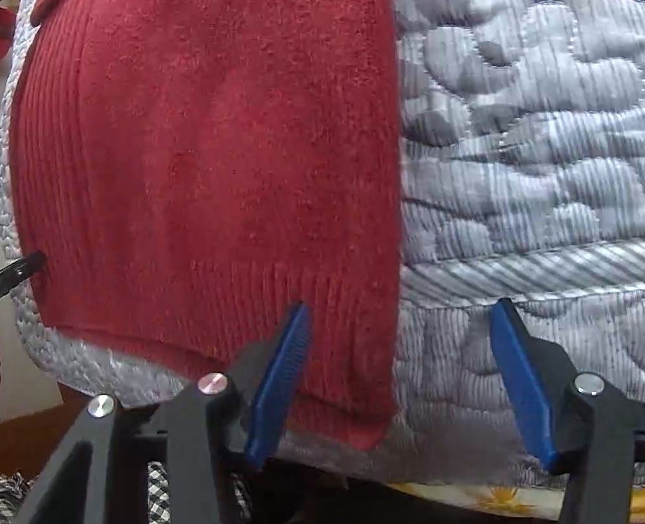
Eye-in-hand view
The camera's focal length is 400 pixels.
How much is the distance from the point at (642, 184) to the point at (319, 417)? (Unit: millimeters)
186
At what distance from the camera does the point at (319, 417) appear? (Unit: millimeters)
199
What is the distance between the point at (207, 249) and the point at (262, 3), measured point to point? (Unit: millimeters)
132
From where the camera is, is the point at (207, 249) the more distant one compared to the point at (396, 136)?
Yes
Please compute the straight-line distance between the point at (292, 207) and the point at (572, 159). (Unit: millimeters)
121
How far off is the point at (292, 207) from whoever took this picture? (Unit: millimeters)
179
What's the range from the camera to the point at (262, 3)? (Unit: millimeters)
169
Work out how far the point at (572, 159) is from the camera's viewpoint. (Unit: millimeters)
124
